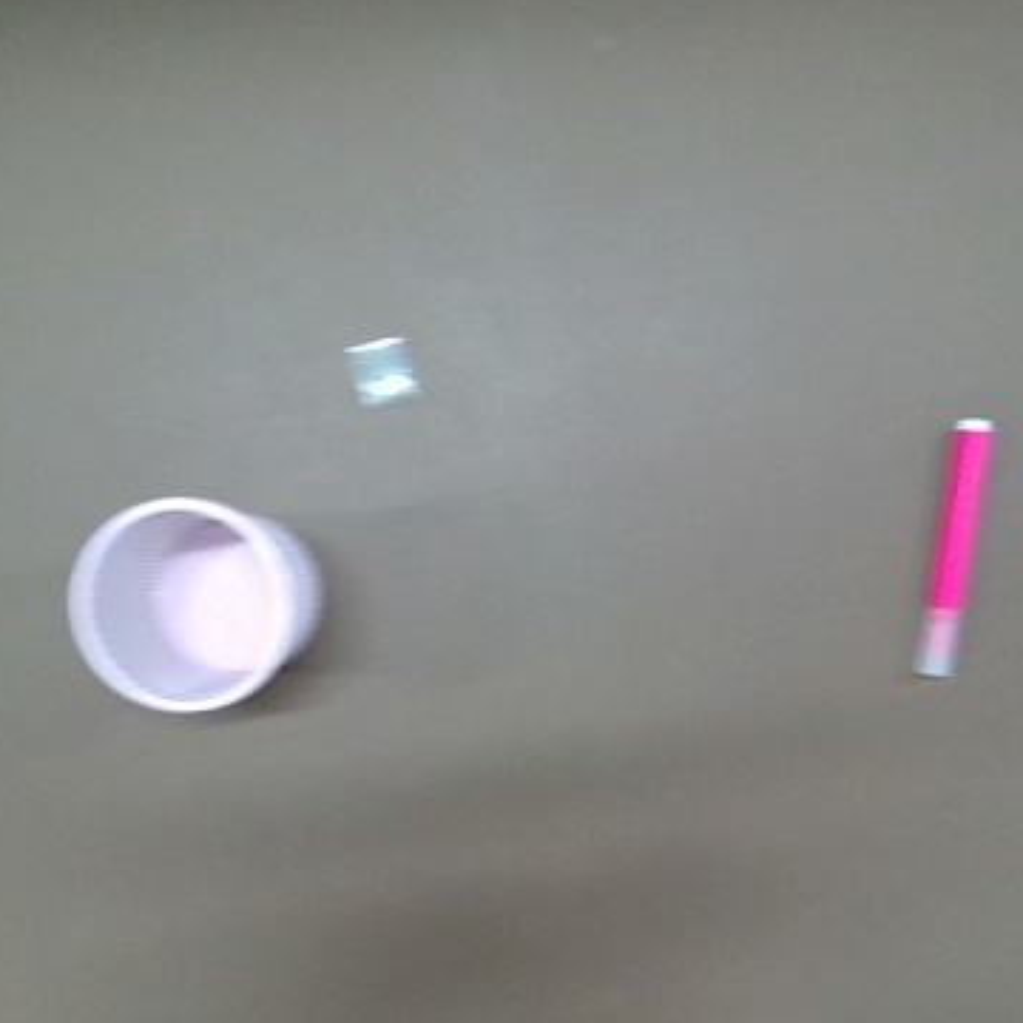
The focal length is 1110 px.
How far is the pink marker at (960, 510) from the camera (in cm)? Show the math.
Real span ≈ 13.2 cm
Opposite edges: (934, 674), (975, 419)
Apparent span = √((975 - 934)² + (674 - 419)²) = 258 px
Distance = focal length · real span / apparent span = 1110 · 13.2 / 258 = 56.8 cm
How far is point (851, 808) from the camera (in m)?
0.58
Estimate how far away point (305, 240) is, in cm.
53.5
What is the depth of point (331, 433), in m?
0.55
